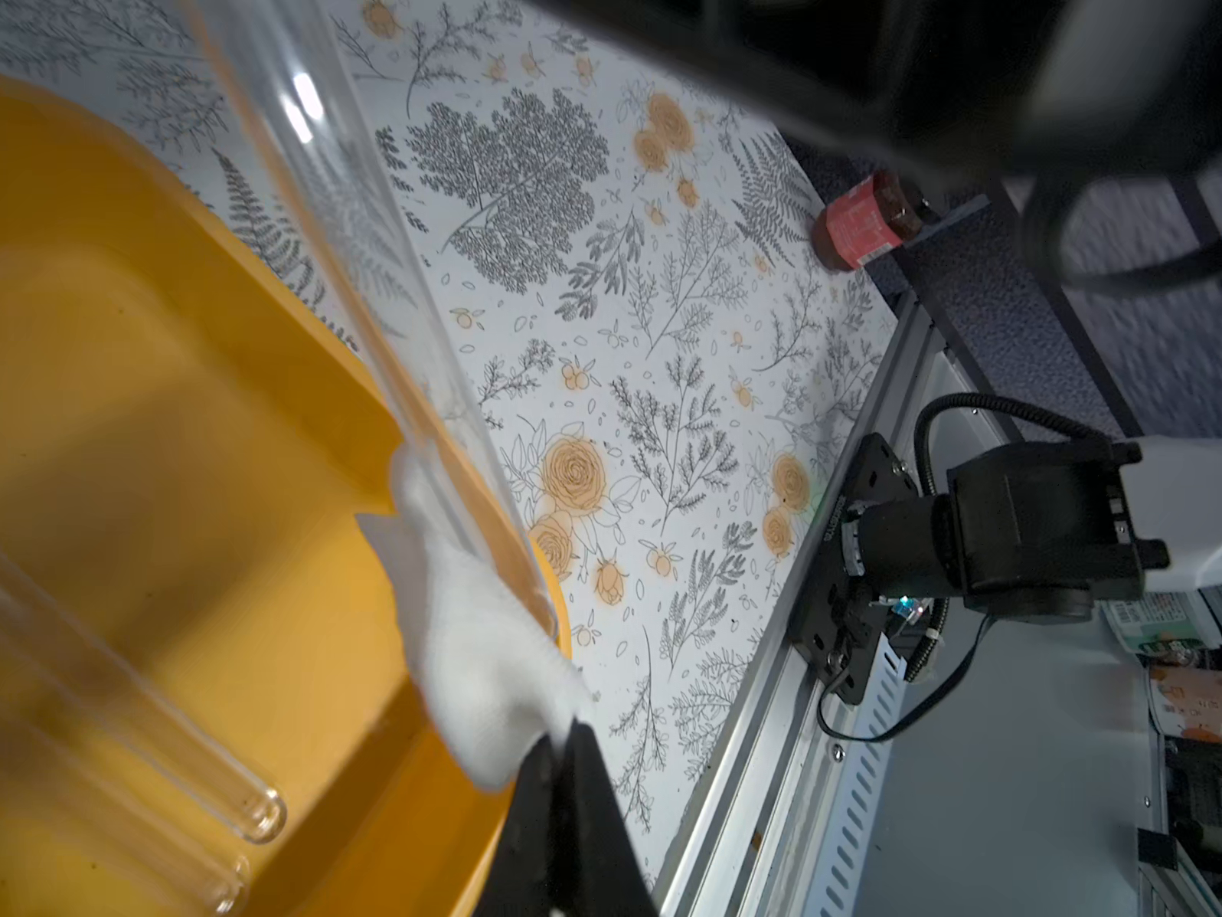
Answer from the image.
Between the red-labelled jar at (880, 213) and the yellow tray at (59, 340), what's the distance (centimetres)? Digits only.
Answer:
50.4
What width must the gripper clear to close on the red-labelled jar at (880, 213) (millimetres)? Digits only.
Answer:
55
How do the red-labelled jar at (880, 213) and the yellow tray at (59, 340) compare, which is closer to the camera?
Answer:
yellow tray
